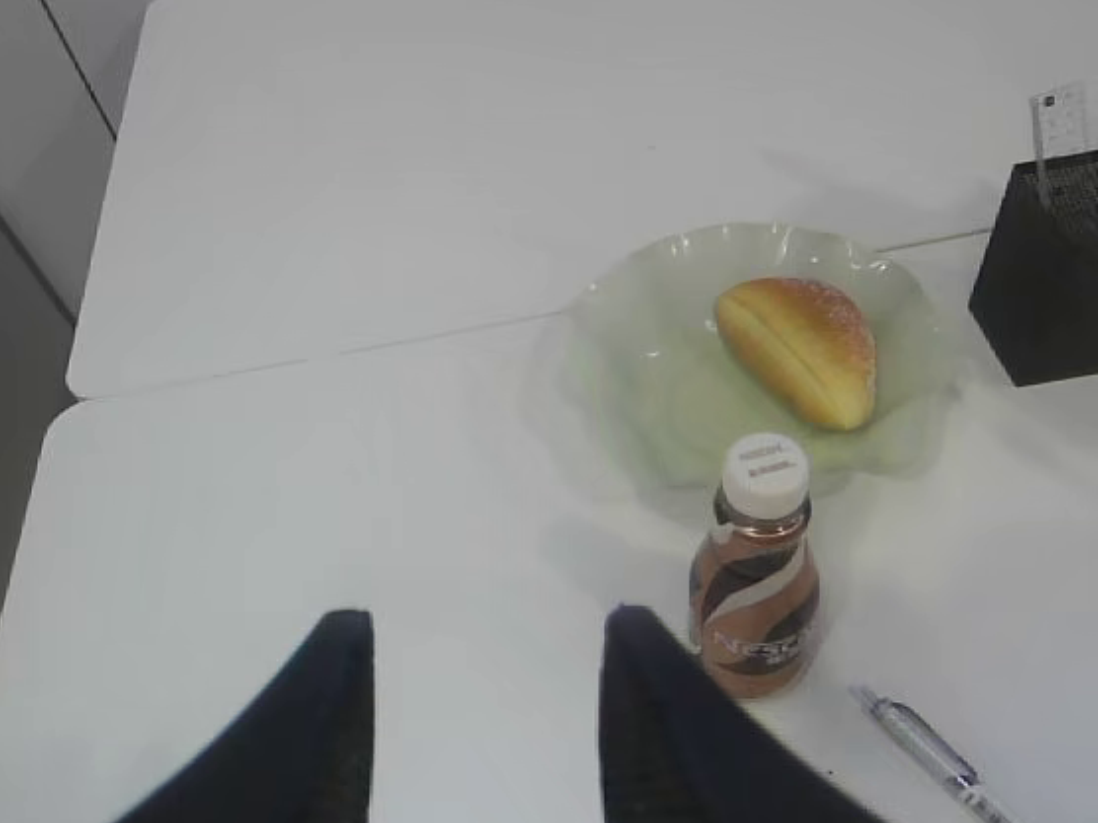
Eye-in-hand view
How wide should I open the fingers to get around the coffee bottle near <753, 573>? 5.1 centimetres
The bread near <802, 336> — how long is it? 10.2 centimetres
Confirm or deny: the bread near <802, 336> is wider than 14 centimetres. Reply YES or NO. NO
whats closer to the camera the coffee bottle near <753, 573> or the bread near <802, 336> the coffee bottle
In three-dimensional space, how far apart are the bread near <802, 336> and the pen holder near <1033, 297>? 12.4 centimetres
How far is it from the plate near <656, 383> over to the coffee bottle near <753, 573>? 22.8 centimetres
